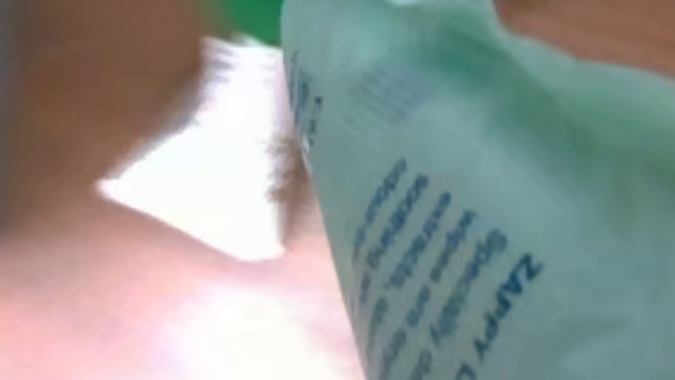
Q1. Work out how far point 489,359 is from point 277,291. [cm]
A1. 31.7 cm.

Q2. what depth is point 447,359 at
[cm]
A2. 7.2 cm.

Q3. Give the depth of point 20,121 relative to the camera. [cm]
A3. 53.6 cm.

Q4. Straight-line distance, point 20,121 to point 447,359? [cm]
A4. 51.2 cm.

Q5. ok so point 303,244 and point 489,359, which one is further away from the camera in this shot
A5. Point 303,244.

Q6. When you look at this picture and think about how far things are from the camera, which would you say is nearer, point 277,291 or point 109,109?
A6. Point 277,291.

